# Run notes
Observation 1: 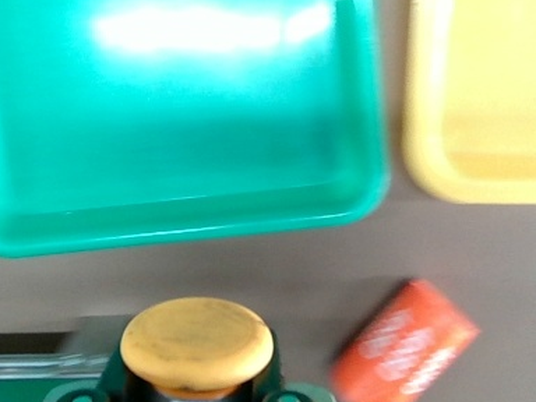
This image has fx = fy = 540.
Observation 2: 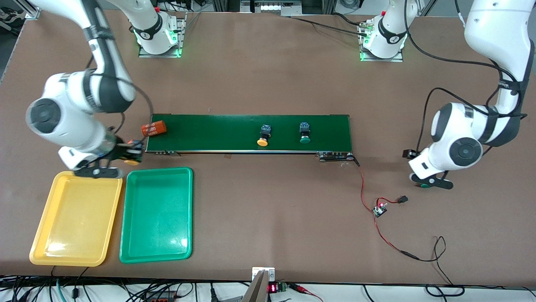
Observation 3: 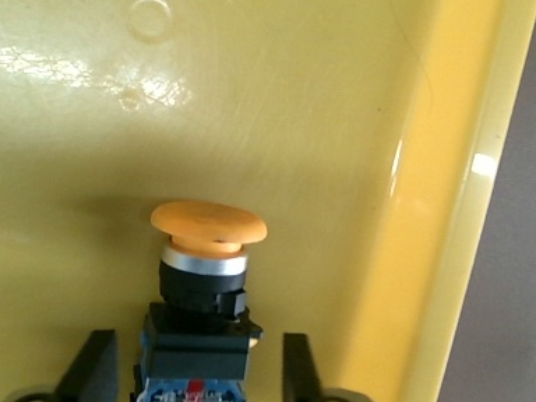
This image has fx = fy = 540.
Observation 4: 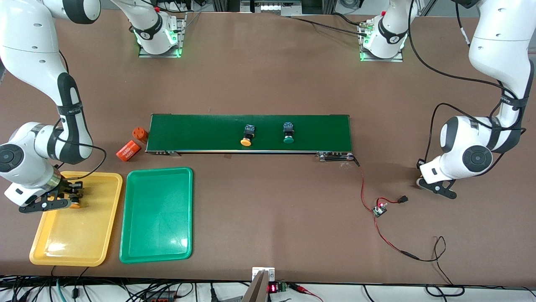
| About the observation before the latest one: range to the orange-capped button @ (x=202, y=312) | 177mm. |
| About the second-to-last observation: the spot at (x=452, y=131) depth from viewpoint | 219mm. |
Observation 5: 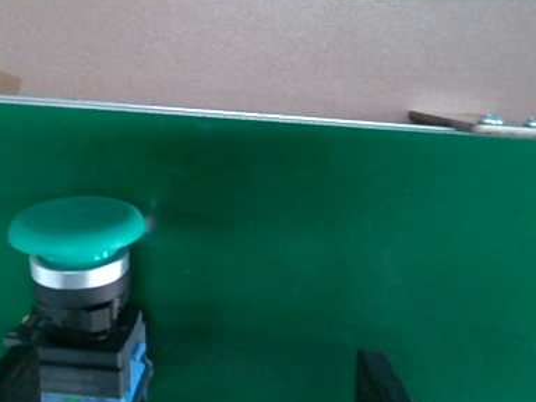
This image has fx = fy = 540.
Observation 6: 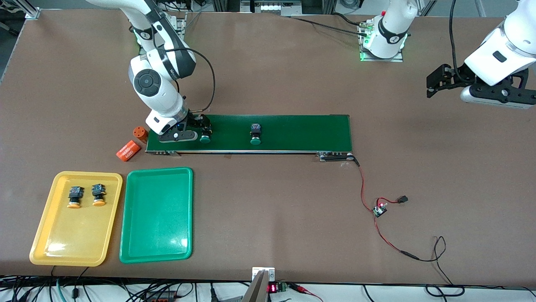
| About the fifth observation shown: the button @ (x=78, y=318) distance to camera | 157mm. |
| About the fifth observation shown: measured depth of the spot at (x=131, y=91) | 234mm. |
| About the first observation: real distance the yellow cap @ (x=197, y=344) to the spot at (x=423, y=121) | 222mm. |
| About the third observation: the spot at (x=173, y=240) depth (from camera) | 179mm. |
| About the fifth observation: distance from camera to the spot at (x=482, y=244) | 177mm. |
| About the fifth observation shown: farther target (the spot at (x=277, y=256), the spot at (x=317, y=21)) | The spot at (x=317, y=21). |
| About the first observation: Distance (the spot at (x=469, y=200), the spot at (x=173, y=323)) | 232mm. |
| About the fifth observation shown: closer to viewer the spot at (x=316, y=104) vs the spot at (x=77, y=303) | The spot at (x=77, y=303). |
